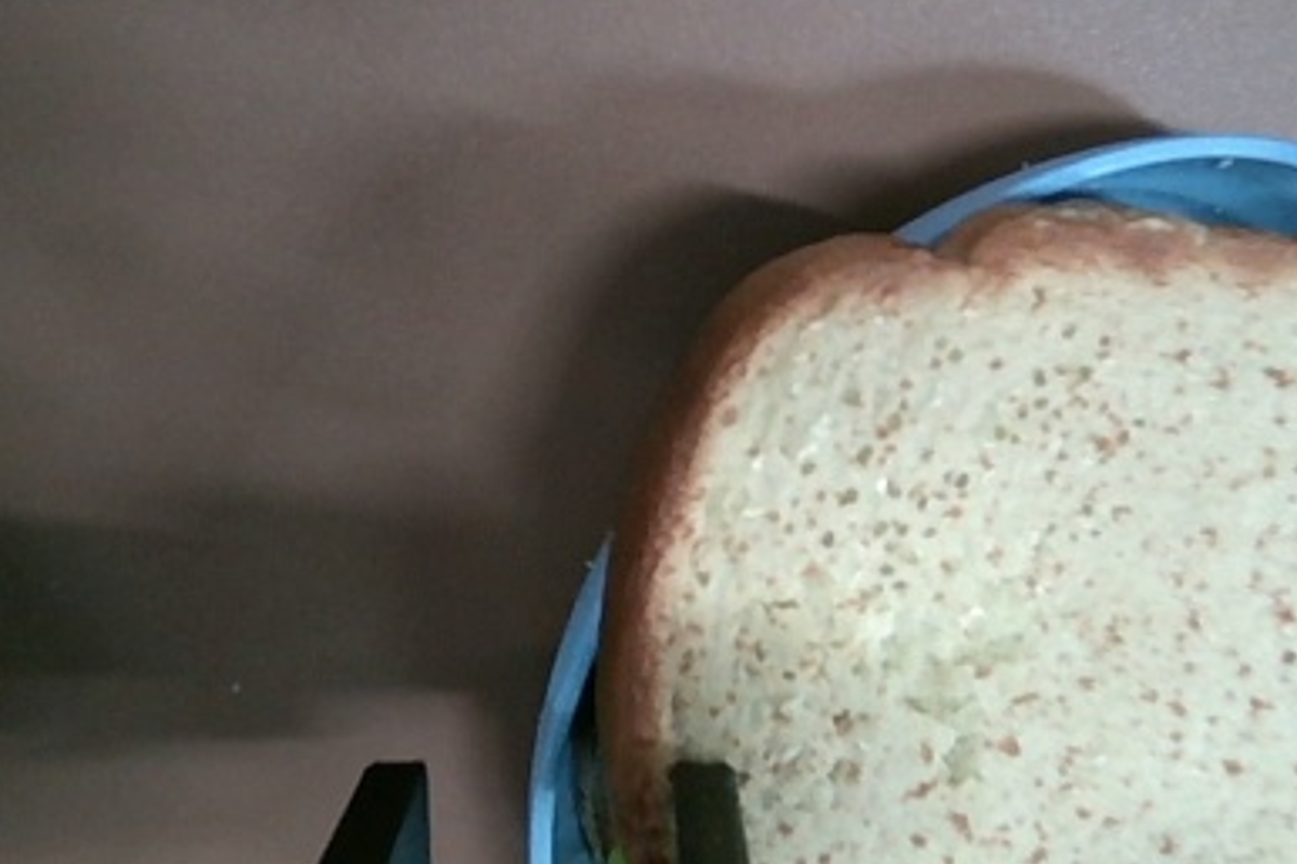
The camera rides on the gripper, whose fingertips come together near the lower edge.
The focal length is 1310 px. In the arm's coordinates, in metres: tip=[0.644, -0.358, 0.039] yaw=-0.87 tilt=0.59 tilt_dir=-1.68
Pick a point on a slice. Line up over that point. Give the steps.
Slice: pixel (1070, 549)
Spot straight below the gripper: (441, 629)
Offset right in the image ≈ 0.070 m
Offset up in the image ≈ 0.027 m
Image right, in the arm's axes = (cos(yaw), sin(yaw)) = (cos(-0.87), sin(-0.87)) = (0.645, -0.764)
Image up, in the arm's axes = (-sin(yaw), cos(yaw)) = (0.764, 0.645)
Move = offset right × image right + offset up × image up = 0.070 × (0.645, -0.764) + 0.027 × (0.764, 0.645) = (0.066, -0.036) m
New position = tip + move = (0.644, -0.358) + (0.066, -0.036) = (0.710, -0.394) m
Length of the move = √(0.066² + (-0.036)²) = 0.075 m
Lined up before moving (within 0.02 m)? 0.075 ≥ 0.02, so no
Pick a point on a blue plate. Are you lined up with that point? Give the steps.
Blue plate: pixel (1278, 186)
Spot straight below the gripper: (441, 629)
Offset right in the image ≈ 0.143 m
Offset up in the image ≈ 0.051 m
Image right, in the arm's axes = (cos(yaw), sin(yaw)) = (cos(-0.87), sin(-0.87)) = (0.645, -0.764)
Image up, in the arm's axes = (-sin(yaw), cos(yaw)) = (0.764, 0.645)
Move = offset right × image right + offset up × image up = 0.143 × (0.645, -0.764) + 0.051 × (0.764, 0.645) = (0.131, -0.076) m
New position = tip + move = (0.644, -0.358) + (0.131, -0.076) = (0.775, -0.434) m
Length of the move = √(0.131² + (-0.076)²) = 0.151 m
Lined up (within 0.02 m)? 0.151 ≥ 0.02, so no
